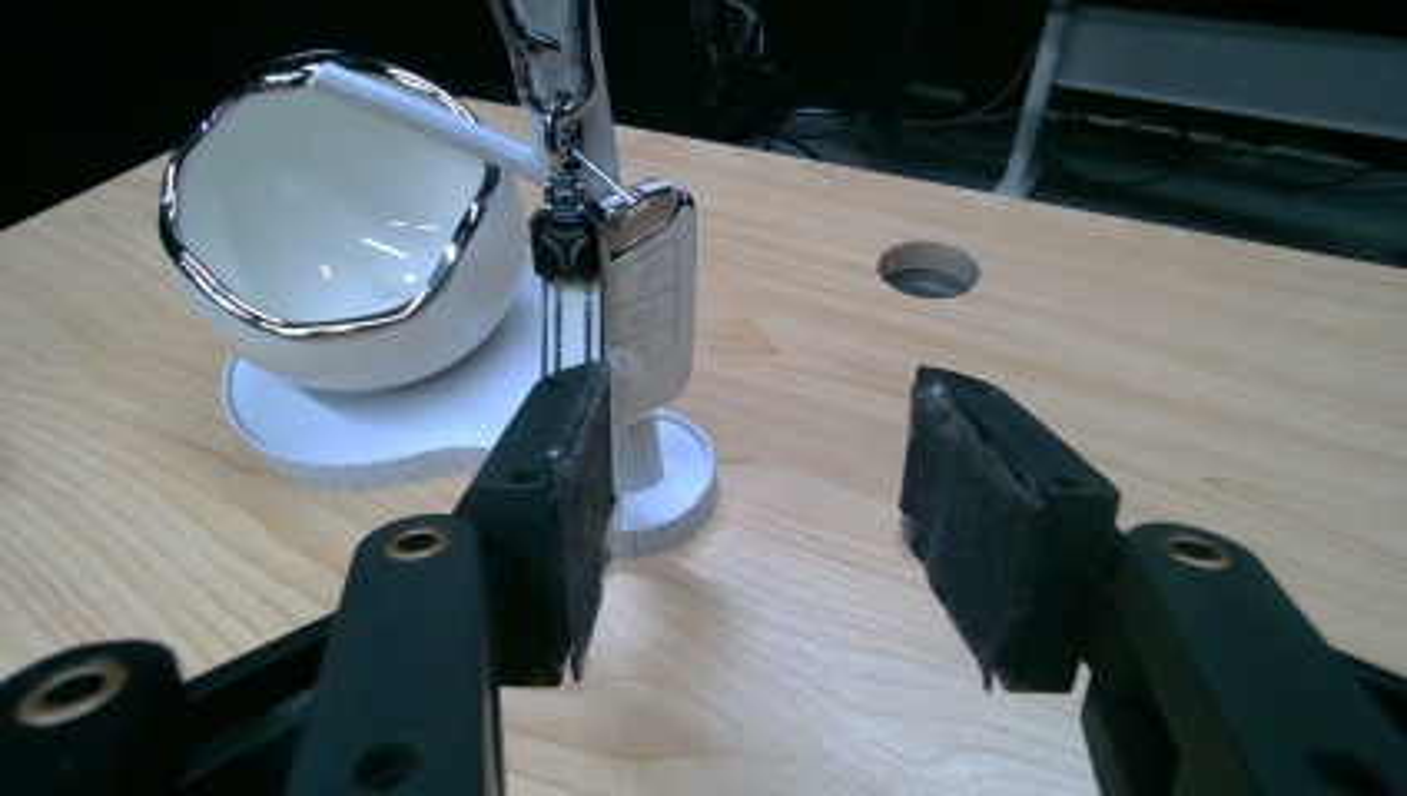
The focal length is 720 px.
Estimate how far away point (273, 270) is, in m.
0.305
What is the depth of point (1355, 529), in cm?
24.4
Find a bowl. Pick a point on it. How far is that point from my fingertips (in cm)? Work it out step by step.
Where the fingertips would meet: pixel (759, 439), depth ≈ 11.2 cm
Bowl: pixel (343, 240), depth ≈ 32.8 cm
Forward = object depth − fingertip depth = 32.8 − 11.2 = 21.6 cm
Right of the fingertips ≈ -17.3 cm
Down from the fingertips ≈ -7.8 cm
Distance = √(forward² + right² + down²) = √(21.6² + (-17.3)² + (-7.8)²) = 28.8 cm
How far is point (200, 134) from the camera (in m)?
0.277
